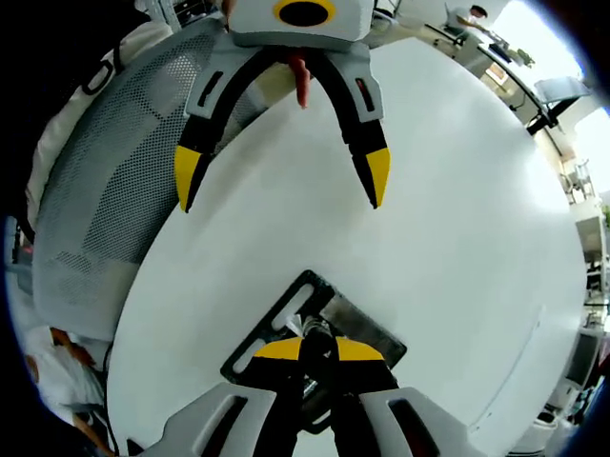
Which is more close to camera, the spot at [235, 283] or the spot at [398, 346]? Reply in plain English.
Between the spot at [235, 283] and the spot at [398, 346], the one closer to the camera is the spot at [398, 346].

Report the depth value at the spot at [471, 178]. No need to be exact. Reply in plain English.
The spot at [471, 178] is at a depth of 21 centimeters.

For the spot at [378, 103] and the spot at [279, 250], which is farther from the camera? Reply in plain English.
Comparing how far the spot at [378, 103] and the spot at [279, 250] are from the camera, the farther is the spot at [279, 250].

Range to the spot at [207, 312]? No need to be exact. Reply in plain English.
The depth of the spot at [207, 312] is 18 centimeters.

What's the depth of the spot at [261, 305] in this frame? No need to be exact. Reply in plain English.
Looking through the camera, the spot at [261, 305] is about 18 centimeters away.

